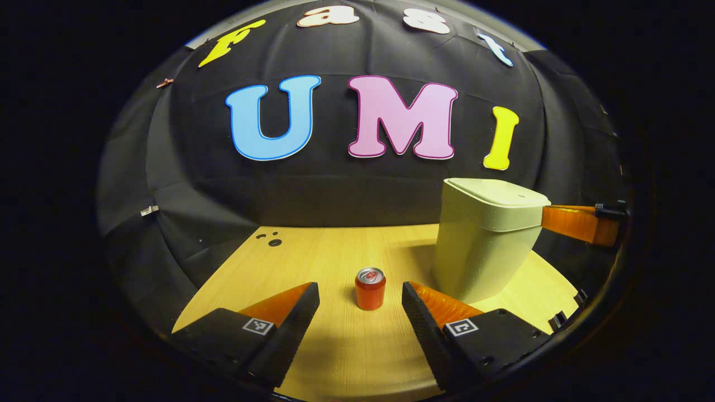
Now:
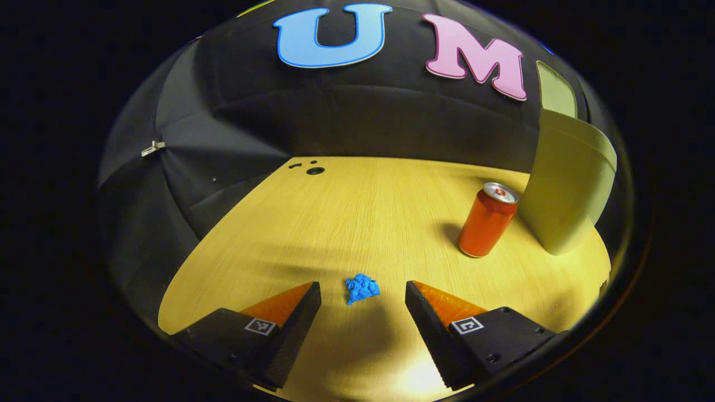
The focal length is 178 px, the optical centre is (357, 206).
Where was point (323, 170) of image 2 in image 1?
[280, 242]
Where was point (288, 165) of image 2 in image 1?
[256, 235]
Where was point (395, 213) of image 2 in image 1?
[320, 280]
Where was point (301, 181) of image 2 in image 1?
[264, 251]
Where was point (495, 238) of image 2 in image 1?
[374, 302]
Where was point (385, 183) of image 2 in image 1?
[321, 254]
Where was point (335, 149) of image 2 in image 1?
[291, 222]
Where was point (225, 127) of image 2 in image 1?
[206, 199]
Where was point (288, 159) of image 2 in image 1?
[256, 228]
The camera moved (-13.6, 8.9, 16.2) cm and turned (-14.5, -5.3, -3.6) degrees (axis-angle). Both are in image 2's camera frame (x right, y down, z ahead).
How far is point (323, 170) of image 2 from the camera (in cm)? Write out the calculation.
Same point in image 1: (280, 242)
Lens distortion: too large to triangulate
Estimated depth: about 48.9 cm
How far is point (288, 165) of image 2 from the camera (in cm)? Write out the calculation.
Same point in image 1: (256, 235)
Lens distortion: too large to triangulate
Estimated depth: about 54.4 cm
